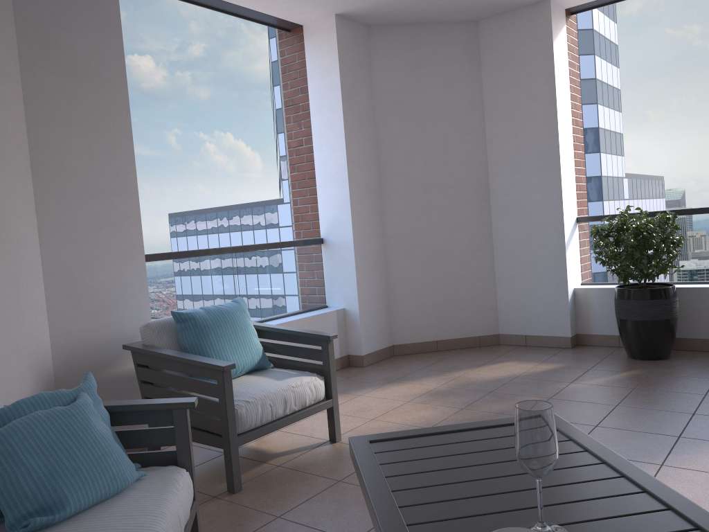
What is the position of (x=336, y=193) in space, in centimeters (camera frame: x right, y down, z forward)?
(-15, -61, 513)

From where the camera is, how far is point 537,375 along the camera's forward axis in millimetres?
4417

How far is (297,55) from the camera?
525 centimetres

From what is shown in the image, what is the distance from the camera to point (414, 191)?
544 cm

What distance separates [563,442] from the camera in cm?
183

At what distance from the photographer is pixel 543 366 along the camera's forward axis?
184 inches

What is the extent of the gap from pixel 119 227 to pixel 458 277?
122 inches

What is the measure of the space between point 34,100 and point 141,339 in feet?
4.52

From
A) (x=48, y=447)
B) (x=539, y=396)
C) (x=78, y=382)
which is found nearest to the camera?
(x=48, y=447)

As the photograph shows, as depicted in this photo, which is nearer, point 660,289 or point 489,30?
point 660,289

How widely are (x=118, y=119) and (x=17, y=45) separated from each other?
1.95ft

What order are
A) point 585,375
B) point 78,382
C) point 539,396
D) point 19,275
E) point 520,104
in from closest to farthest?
point 19,275
point 78,382
point 539,396
point 585,375
point 520,104

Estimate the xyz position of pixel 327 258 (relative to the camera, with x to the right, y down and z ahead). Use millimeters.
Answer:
(-228, -62, 5257)

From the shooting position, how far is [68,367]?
3.17 m

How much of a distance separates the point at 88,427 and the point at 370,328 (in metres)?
3.47

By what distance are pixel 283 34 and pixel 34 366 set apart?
3.59 metres

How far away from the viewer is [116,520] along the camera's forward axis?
5.52 feet

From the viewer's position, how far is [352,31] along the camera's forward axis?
5146 mm

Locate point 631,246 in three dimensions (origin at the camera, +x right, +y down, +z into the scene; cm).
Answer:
(202, -14, 449)

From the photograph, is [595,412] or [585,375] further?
[585,375]

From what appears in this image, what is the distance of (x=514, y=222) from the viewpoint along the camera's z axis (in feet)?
17.7

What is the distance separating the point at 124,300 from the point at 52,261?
45 centimetres

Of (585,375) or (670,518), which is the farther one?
(585,375)
